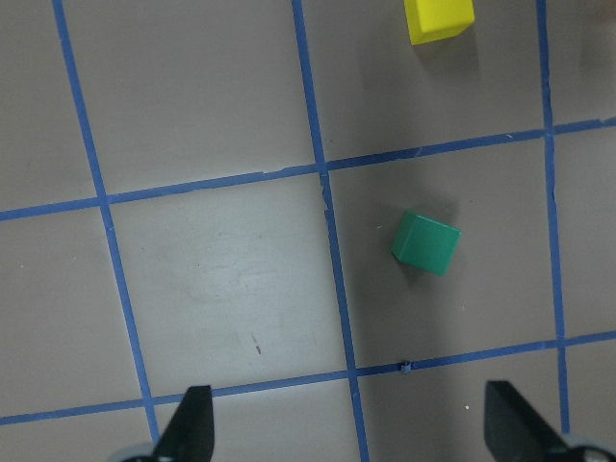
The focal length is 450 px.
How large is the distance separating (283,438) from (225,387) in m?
0.094

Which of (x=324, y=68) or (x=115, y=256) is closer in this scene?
(x=324, y=68)

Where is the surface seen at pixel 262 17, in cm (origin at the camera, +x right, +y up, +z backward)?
(-5.1, 21.5, -45.0)

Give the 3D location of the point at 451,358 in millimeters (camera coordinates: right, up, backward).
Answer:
(161, -148, -512)

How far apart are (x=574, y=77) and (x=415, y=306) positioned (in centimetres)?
29.2

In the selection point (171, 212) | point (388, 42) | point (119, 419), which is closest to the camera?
point (388, 42)

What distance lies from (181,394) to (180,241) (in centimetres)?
18.3

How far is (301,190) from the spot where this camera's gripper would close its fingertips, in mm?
336

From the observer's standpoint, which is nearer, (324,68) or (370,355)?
(324,68)

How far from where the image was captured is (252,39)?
0.453 metres

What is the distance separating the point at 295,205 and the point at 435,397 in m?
0.278

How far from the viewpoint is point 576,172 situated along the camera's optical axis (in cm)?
47.5

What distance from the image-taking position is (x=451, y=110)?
1.525 ft

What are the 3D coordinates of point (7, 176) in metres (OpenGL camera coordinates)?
(-0.329, 0.058, -0.478)

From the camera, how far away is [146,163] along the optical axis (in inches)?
18.71

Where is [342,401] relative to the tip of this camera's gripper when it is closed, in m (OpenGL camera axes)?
(0.023, -0.143, -0.361)

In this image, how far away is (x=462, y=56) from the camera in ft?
1.495

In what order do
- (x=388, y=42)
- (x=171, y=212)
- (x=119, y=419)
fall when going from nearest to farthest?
(x=388, y=42)
(x=171, y=212)
(x=119, y=419)

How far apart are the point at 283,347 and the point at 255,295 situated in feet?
0.227

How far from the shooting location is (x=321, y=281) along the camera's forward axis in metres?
0.497

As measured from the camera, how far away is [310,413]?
1.720ft

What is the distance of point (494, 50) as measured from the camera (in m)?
0.454

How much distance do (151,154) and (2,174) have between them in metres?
0.164

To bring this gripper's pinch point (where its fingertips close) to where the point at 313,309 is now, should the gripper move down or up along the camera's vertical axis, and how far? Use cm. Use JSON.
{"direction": "down", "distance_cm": 3.1}

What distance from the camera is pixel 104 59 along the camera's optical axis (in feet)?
1.499

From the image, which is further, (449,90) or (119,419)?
(119,419)

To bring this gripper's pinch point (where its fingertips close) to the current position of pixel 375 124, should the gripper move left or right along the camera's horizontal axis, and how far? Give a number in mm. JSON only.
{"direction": "right", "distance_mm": 55}
